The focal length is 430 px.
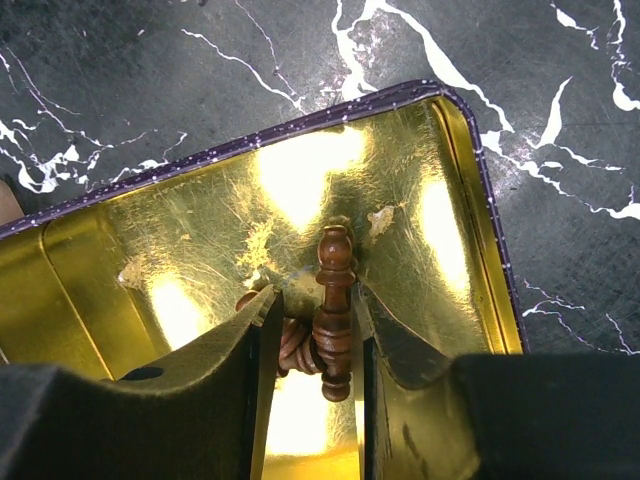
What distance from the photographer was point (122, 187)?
12.1 centimetres

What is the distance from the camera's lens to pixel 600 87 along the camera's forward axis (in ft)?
0.457

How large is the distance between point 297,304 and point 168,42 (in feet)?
0.357

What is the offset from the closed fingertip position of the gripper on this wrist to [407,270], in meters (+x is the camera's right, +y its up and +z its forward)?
(0.035, 0.007, 0.015)

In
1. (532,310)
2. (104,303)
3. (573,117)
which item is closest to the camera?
(573,117)

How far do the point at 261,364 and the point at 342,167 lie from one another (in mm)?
76

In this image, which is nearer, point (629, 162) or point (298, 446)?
point (629, 162)

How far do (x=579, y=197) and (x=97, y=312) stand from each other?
198 mm

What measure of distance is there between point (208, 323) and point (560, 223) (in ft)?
0.473

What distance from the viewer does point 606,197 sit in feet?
0.487

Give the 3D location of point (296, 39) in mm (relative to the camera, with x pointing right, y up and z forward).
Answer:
(-8, 69, 151)

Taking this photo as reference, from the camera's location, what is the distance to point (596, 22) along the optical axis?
13.4 cm

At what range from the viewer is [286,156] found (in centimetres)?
15.8

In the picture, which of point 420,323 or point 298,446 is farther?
point 298,446

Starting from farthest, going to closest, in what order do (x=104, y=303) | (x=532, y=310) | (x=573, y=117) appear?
(x=104, y=303)
(x=532, y=310)
(x=573, y=117)

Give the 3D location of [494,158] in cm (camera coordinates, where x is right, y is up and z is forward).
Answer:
(6.2, 2.9, 15.1)

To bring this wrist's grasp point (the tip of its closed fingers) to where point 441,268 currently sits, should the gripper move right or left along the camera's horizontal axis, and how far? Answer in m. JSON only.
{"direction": "right", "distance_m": 0.048}

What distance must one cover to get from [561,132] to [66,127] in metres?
0.185

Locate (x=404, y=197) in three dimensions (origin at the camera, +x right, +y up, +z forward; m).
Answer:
(0.031, 0.015, 0.157)

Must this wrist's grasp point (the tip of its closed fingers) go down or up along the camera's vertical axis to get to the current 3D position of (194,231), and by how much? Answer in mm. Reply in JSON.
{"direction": "up", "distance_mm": 22}

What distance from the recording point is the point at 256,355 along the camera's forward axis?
0.354 feet

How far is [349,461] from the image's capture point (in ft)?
0.642

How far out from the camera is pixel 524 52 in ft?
0.459

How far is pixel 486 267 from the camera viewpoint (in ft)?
0.517

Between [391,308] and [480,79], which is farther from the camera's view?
[391,308]

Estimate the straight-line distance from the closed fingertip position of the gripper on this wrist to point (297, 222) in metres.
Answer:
0.032

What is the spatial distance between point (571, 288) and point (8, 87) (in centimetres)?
23.1
